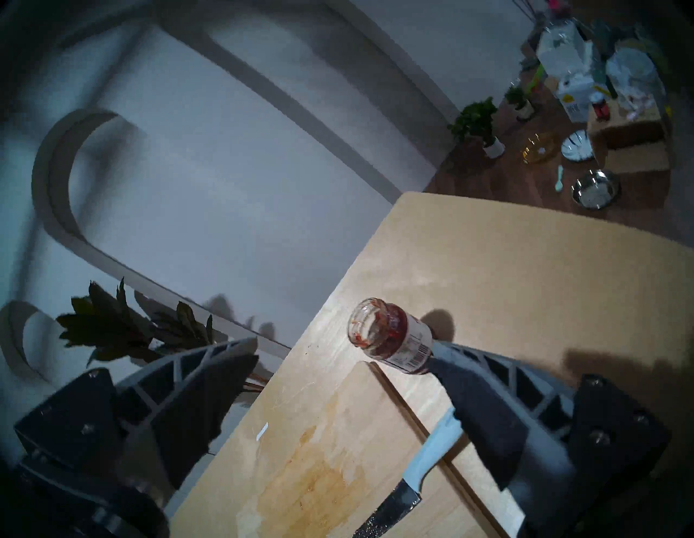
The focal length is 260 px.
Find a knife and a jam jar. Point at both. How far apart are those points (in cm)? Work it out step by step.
Knife: pixel (432, 457), depth ≈ 19.1 cm
Jam jar: pixel (392, 338), depth ≈ 23.8 cm
Offset across the image ≈ 8.9 cm
Depth offset = 23.8 - 19.1 = 4.7 cm
Straight-line distance = √(offset across the image² + depth offset²) = √(8.9² + 4.7²) = 10.1 cm
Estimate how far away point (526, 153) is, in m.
1.294
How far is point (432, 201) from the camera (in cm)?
42.1
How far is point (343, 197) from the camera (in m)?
1.608
